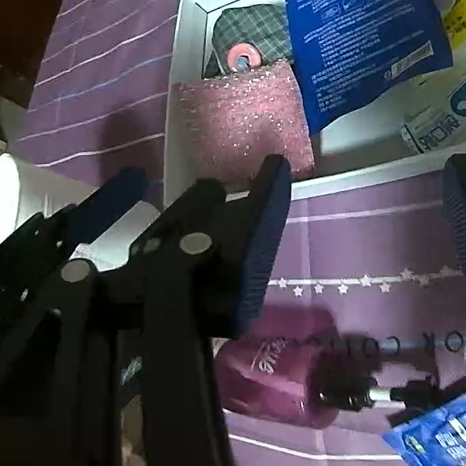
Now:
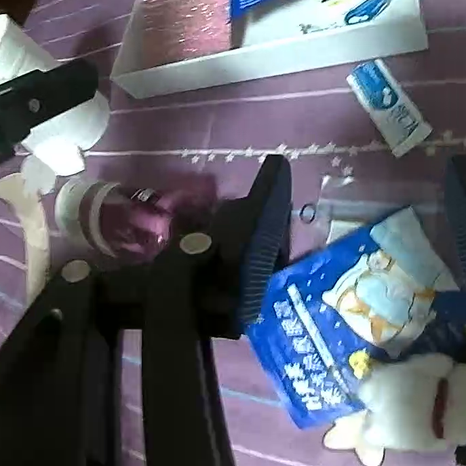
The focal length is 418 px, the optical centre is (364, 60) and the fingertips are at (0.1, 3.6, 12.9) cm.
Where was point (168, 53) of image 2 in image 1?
[234, 173]
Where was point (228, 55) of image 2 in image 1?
[324, 181]
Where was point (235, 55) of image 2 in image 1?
[332, 180]
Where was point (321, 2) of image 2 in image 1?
[419, 85]
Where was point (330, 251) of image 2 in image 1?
out of view
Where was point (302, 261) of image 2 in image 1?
[460, 394]
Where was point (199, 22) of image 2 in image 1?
[267, 133]
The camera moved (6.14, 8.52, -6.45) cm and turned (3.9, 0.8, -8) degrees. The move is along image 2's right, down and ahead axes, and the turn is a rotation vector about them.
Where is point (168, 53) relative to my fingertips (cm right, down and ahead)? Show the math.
In image 1: (234, 173)
Lens distortion: large, but it mostly cancels out here
Without the rotation = (234, 173) rotated by (-3.9, -0.8, 8) degrees = (208, 184)
Shift in y = 184 - 53 = 131 px
Pixels from centre = 184 - 60 = 124 px
Depth = (focal length · move down - pixels from centre · move ahead) / shift = (418 · 8.52 - 124 · (-6.45)) / 131 = (3561.36 - (-799.8)) / 131 = 4361.16 / 131 = 33.3 cm
Right of the camera ≈ -17.0 cm
Down from the camera ≈ -0.6 cm
From the fingertips = (right, down, depth) - fingertips = (-17.0, -0.6, 33.3) - (0.1, 3.6, 12.9) = (-17.1, -4.2, 20.4) cm
Between the fingers? no
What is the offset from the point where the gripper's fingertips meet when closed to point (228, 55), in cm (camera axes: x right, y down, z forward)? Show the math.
In image 1: (324, 181)
Lens distortion: small
Without the rotation = (324, 181) rotated by (-3.9, -0.8, 8) degrees = (298, 205)
Shift in y = 205 - 55 = 150 px
Pixels from centre = 205 - 60 = 145 px
Depth = (focal length · move down - pixels from centre · move ahead) / shift = (418 · 8.52 - 145 · (-6.45)) / 150 = (3561.36 - (-935.25)) / 150 = 4496.61 / 150 = 30.0 cm
Right of the camera ≈ -10.2 cm
Down from the camera ≈ -0.4 cm
From the fingertips = (right, down, depth) - fingertips = (-10.2, -0.4, 30.0) - (0.1, 3.6, 12.9) = (-10.3, -4.0, 17.1) cm
Between the fingers? no
